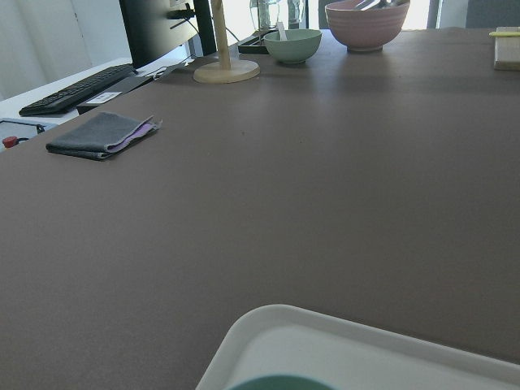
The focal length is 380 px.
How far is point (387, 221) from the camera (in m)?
0.35
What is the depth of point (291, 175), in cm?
43.7
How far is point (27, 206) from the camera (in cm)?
43.5
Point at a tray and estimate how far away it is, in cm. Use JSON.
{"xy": [277, 339], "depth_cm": 25.2}
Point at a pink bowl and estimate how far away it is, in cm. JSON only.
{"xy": [361, 30], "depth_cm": 84.3}
